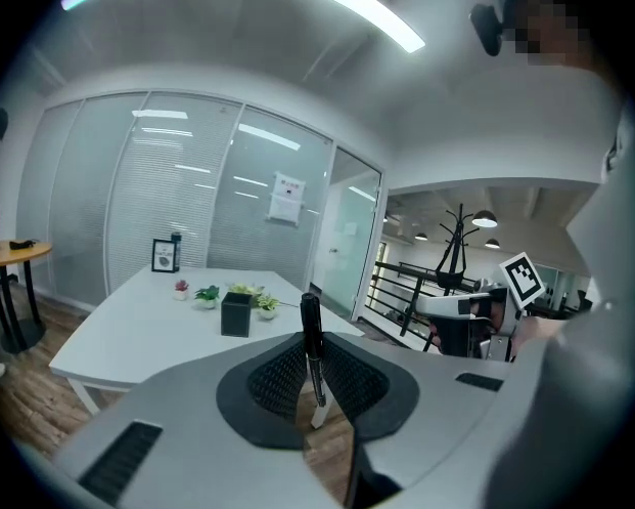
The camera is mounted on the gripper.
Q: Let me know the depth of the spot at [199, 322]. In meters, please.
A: 0.435 meters or so.
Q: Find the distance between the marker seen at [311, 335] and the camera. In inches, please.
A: The depth is 4.0 inches.
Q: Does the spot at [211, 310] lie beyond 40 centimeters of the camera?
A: Yes.
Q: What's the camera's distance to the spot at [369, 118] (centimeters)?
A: 192.6 centimeters from the camera.
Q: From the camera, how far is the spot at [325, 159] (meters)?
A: About 1.702 meters.
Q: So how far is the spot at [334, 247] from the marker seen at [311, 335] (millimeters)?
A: It comes to 2521 millimeters.
